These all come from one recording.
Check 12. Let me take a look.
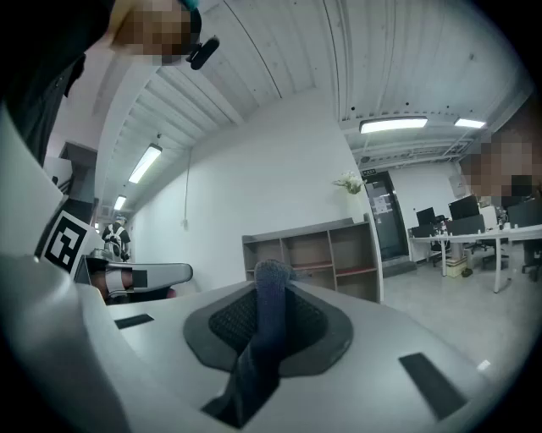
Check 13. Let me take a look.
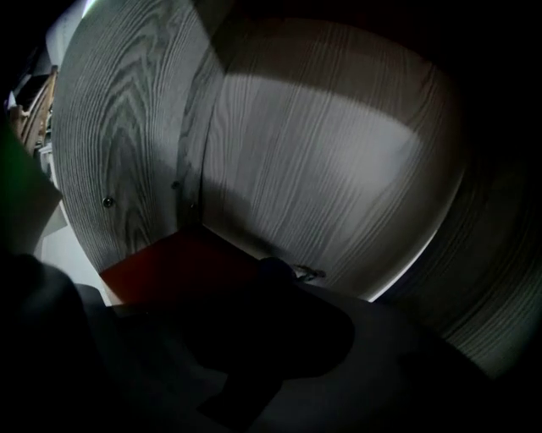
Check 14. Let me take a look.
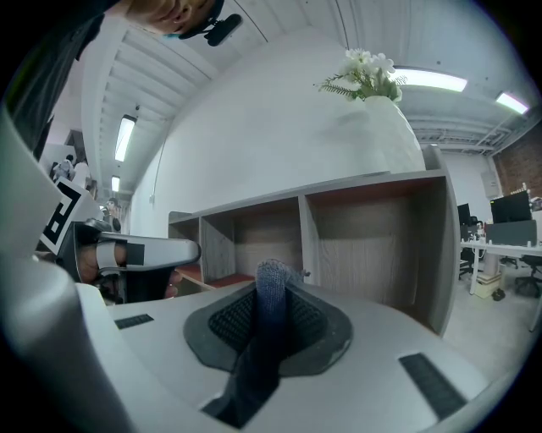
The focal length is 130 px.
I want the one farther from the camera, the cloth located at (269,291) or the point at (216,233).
The point at (216,233)
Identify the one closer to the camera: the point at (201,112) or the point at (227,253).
The point at (227,253)
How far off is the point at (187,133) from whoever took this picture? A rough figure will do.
81 centimeters
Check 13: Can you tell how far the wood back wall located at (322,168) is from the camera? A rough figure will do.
9 centimeters
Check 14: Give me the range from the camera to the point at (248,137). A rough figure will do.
47 centimeters
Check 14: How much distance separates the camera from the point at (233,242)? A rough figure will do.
45 centimeters
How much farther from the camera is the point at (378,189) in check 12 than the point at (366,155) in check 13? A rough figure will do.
274 centimeters
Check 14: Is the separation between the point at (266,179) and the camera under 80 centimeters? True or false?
True
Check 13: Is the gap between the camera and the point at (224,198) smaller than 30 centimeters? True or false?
True
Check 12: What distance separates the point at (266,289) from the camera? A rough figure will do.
9 centimeters
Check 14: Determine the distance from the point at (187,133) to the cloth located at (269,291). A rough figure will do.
123 centimeters
